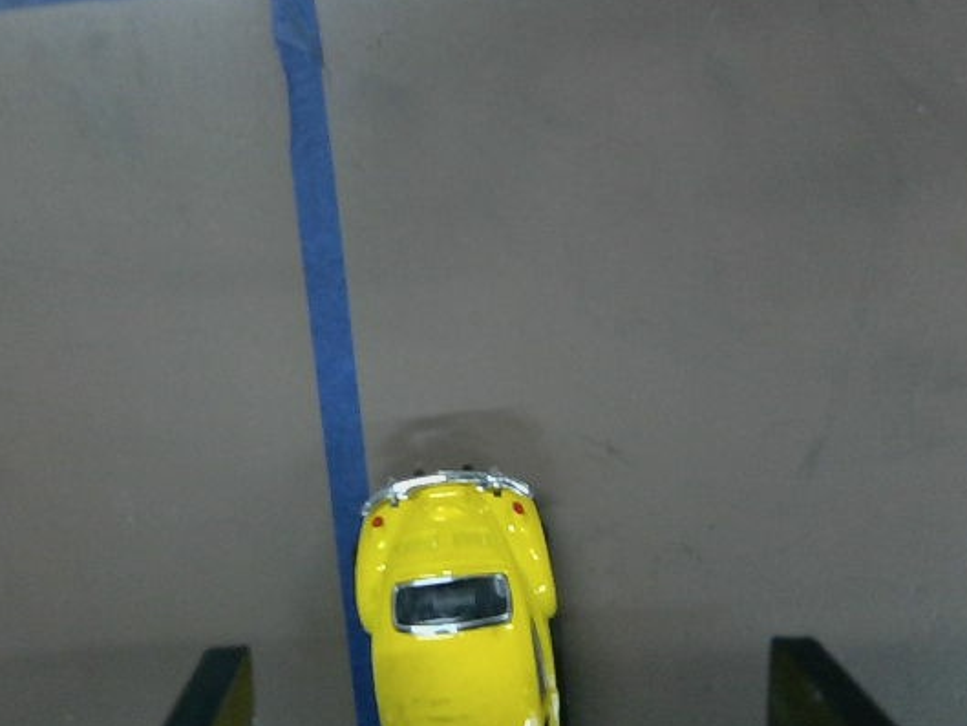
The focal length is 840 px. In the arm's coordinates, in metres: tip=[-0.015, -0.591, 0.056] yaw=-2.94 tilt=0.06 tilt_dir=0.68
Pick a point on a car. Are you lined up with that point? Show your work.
Car: pixel (452, 569)
Going straight down, the gripper lands at: (505, 616)
Gap right in the image ≈ -0.011 m
Gap up in the image ≈ 0.009 m
Image right, in the arm's axes = (cos(yaw), sin(yaw)) = (cos(-2.94), sin(-2.94)) = (-0.980, -0.200)
Image up, in the arm's axes = (-sin(yaw), cos(yaw)) = (0.200, -0.980)
Move = gap right × image right + gap up × image up = -0.011 × (-0.980, -0.200) + 0.009 × (0.200, -0.980) = (0.013, -0.007) m
Goal = tip + move = (-0.015, -0.591) + (0.013, -0.007) = (-0.002, -0.598) m
Length of the move = √(0.013² + (-0.007)²) = 0.015 m
Lined up (within 0.02 m)? 0.015 < 0.02, so yes
